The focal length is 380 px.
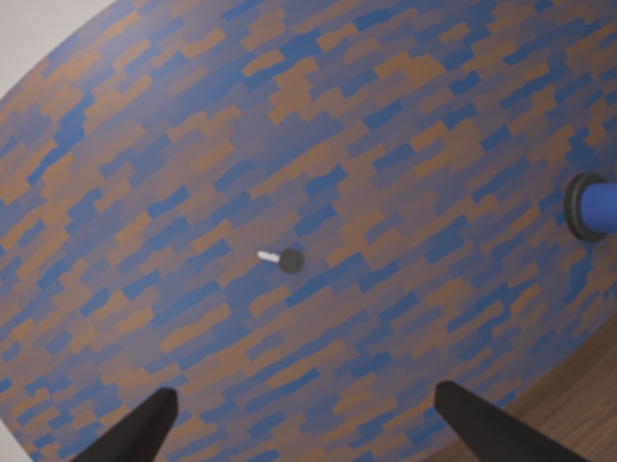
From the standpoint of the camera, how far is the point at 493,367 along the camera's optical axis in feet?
1.42

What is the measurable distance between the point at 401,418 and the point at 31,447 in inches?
20.97

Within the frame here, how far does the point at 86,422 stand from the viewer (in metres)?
0.40

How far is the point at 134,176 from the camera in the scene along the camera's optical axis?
0.39 m

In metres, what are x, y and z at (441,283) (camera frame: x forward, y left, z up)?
(0.420, -0.152, -0.058)

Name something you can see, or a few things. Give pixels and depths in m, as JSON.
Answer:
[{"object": "key", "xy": [285, 259], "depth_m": 0.402}]

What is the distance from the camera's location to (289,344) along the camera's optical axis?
0.41 metres

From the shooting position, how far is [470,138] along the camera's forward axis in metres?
0.41

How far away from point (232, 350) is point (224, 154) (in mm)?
215

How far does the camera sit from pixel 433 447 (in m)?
0.44

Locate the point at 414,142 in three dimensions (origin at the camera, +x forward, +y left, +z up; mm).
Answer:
(408, -117, 98)

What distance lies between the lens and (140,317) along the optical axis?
39.8 cm

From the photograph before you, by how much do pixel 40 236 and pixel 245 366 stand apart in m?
0.29

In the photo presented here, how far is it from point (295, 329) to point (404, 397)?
16.2cm

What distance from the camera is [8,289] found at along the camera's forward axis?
382mm
